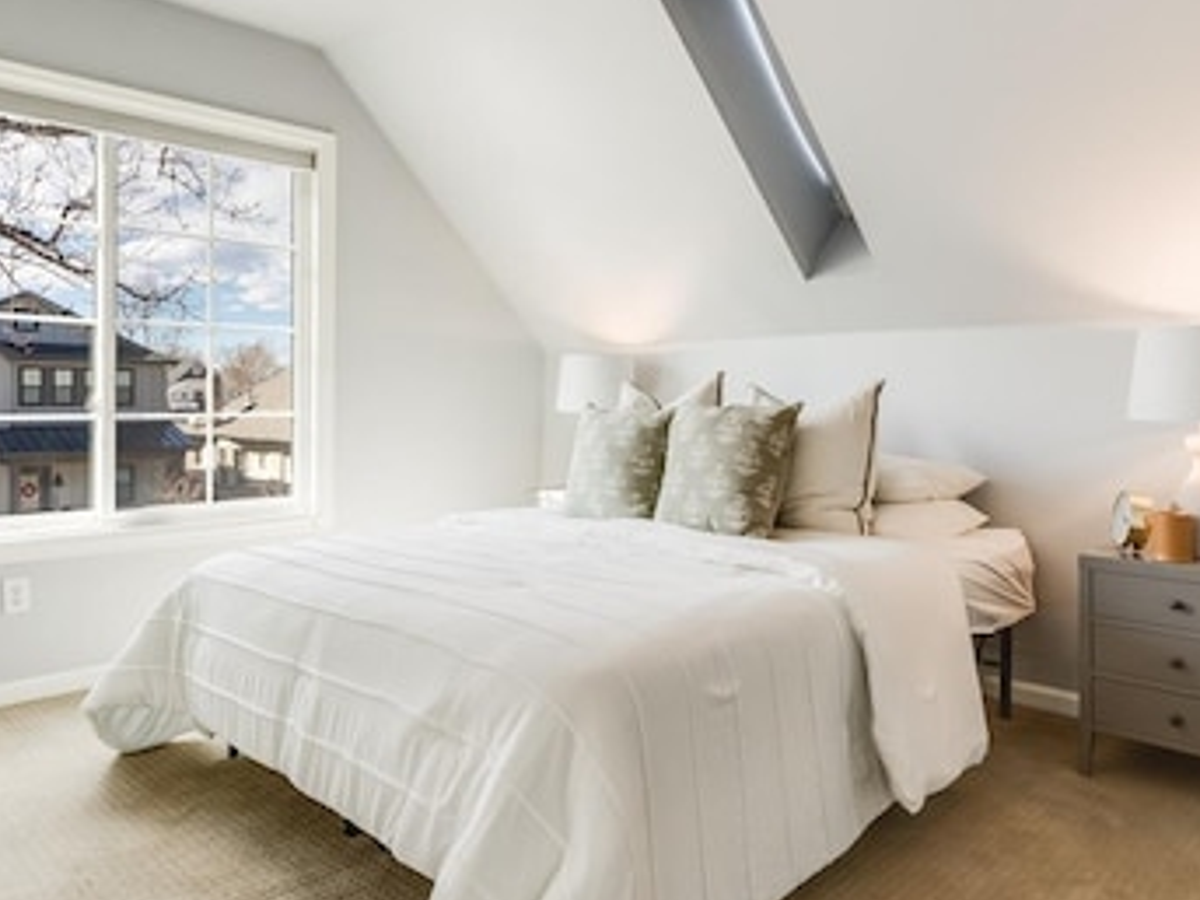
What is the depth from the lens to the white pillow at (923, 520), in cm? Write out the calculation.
Opposite edges: (871, 523), (987, 516)
Actual size parallel to the image plane ~ 38.4 cm
Apparent size = sqrt((987 - 871)**2 + (523 - 516)**2) = 116 px
Focal length ~ 920 px
Depth = focal length * actual size / apparent size = 920 * 38.4 / 116 = 304.6 cm
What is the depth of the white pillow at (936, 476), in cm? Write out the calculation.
Opposite edges: (874, 479), (986, 479)
Actual size parallel to the image plane ~ 38.9 cm
Apparent size = 986 - 874 = 112 px
Depth = focal length * actual size / apparent size = 920 * 38.9 / 112 = 319.5 cm
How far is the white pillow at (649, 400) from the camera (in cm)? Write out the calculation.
Opposite edges: (620, 398), (724, 390)
Actual size parallel to the image plane ~ 36.9 cm
Apparent size = sqrt((724 - 620)**2 + (398 - 390)**2) = 104 px
Depth = focal length * actual size / apparent size = 920 * 36.9 / 104 = 326.4 cm
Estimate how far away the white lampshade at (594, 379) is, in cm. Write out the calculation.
Opposite edges: (556, 383), (631, 383)
Actual size parallel to the image plane ~ 34.4 cm
Apparent size = 631 - 556 = 75 px
Depth = focal length * actual size / apparent size = 920 * 34.4 / 75 = 422.0 cm
